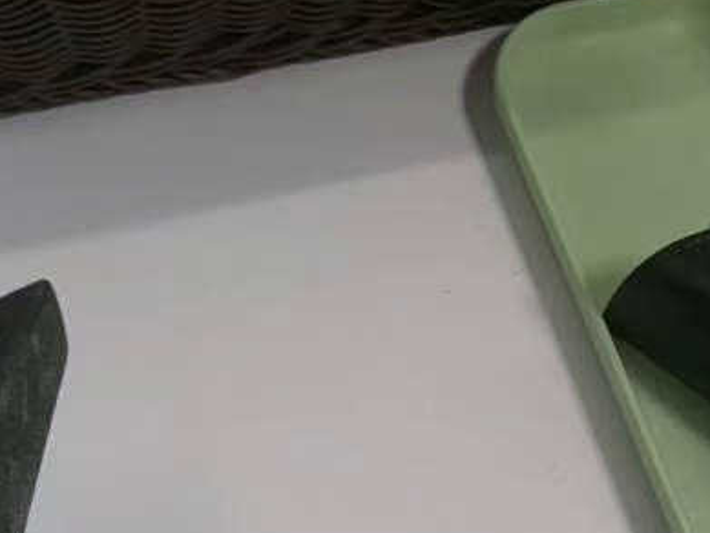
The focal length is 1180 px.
The range from the camera to the surface at x=181, y=238 is 34.8 cm.
The camera is separated from the surface at x=322, y=167 by 36.4 cm.
The camera is separated from the surface at x=336, y=194 by 35.9 cm.
A straight line from the surface at x=143, y=187 to the surface at x=707, y=486 would be 18.4 cm long.
The actual distance between the surface at x=322, y=167 and the surface at x=597, y=234 is close to 8.6 cm.
The estimated depth of the surface at x=219, y=280 from the camera is 34.1 cm.
